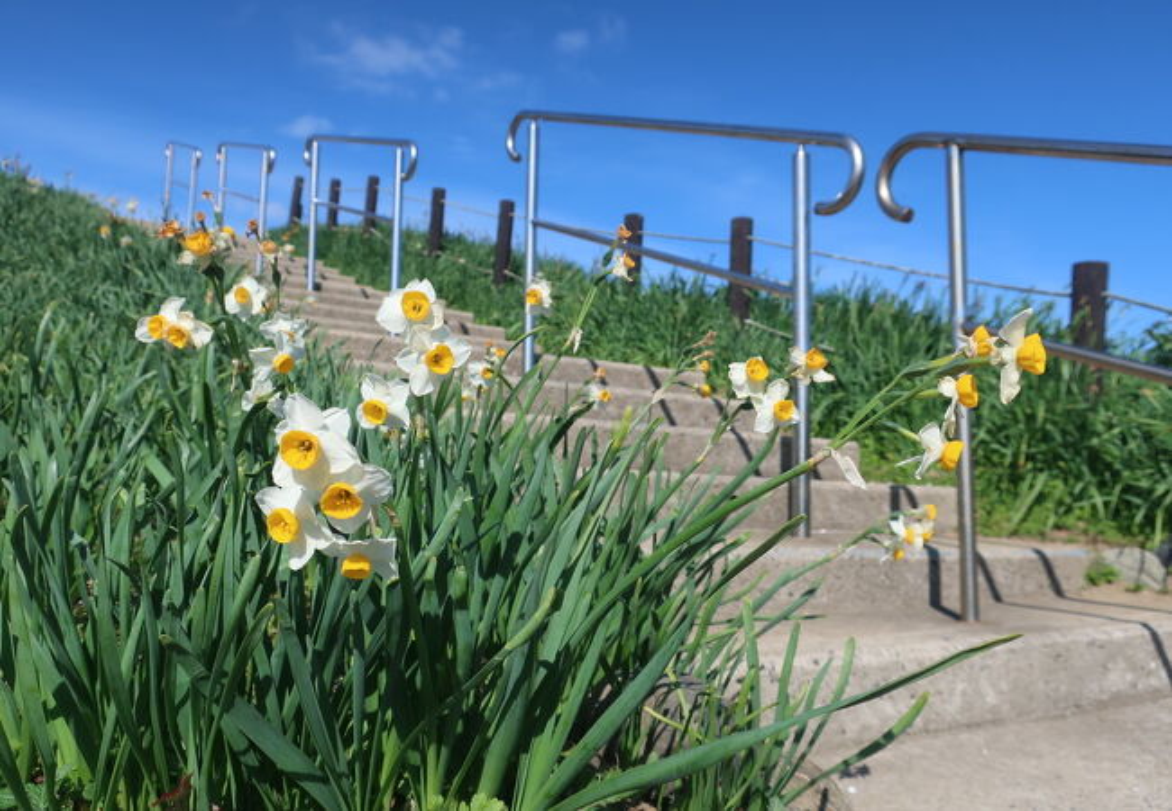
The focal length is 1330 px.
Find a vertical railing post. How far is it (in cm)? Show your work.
Position in the image: (961, 411)
Opposite edges: (954, 145), (969, 620)
Size in the image = sqrt((969 - 954)**2 + (620 - 145)**2) = 475 px
Physical size ~ 86.8 cm
Distance from the camera = focal length * physical size / size in the image = 1330 * 86.8 / 475 = 243.0 cm
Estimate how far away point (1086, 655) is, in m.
2.27
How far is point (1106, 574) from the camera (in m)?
2.82
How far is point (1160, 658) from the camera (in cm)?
235.9
